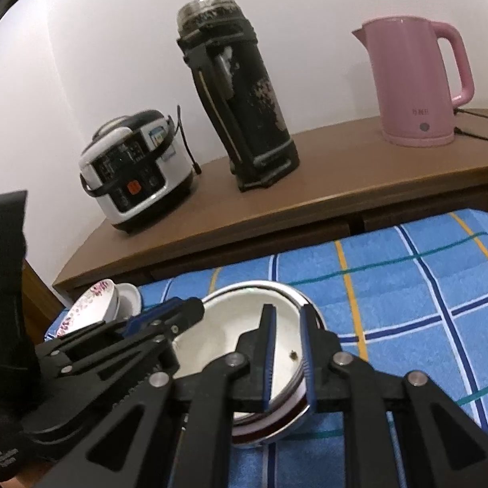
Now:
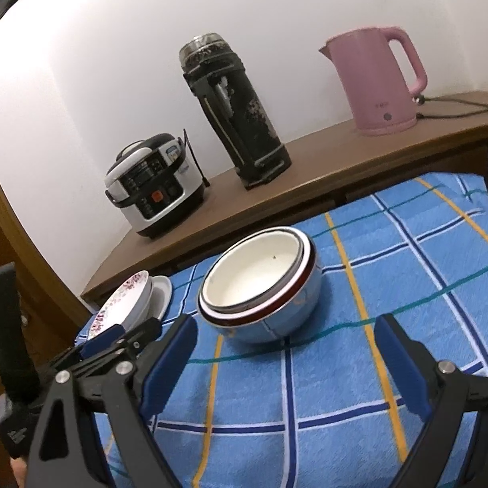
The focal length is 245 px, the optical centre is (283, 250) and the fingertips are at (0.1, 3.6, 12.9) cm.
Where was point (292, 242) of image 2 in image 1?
[292, 313]
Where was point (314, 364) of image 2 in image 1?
[303, 469]
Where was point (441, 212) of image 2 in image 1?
[483, 276]
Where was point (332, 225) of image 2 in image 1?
[345, 265]
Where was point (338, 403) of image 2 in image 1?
out of view
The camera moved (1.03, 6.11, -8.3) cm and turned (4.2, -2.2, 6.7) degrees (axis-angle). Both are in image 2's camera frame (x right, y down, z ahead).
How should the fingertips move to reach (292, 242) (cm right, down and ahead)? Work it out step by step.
Same point in image 1: (292, 313)
Lens distortion: small
With the camera's turn undone = (292, 313) rotated by (-4.2, 2.2, -6.7) degrees = (310, 331)
Parallax in y = 331 - 242 = 89 px
Pixels from centre = 331 - 250 = 81 px
Depth = (focal length × move down - pixels from centre × move ahead) / parallax = (245 × 6.11 - 81 × (-8.3)) / 89 = (1496.95 - (-672.3)) / 89 = 2169.25 / 89 = 24.4 cm
Right of the camera = (x - centre x) × depth / focal length = (292 - 283) × 24.4 / 245 = 0.9 cm
Down from the camera = (y - centre y) × depth / focal length = (242 - 250) × 24.4 / 245 = -0.8 cm
From the fingertips = (right, down, depth) - fingertips = (0.9, -0.8, 24.4) - (0.1, 3.6, 12.9) = (0.8, -4.4, 11.5) cm
Would closing now pinch that exact spot? no
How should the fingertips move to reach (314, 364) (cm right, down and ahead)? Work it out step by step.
Same point in image 1: (303, 469)
Lens distortion: too large to triangulate
Depth ≈ 18.9 cm
Right of the camera ≈ 2.6 cm
Down from the camera ≈ 9.6 cm
From the fingertips = (right, down, depth) - fingertips = (2.6, 9.6, 18.9) - (0.1, 3.6, 12.9) = (2.5, 6.0, 6.0) cm
Would closing now pinch that exact spot? no
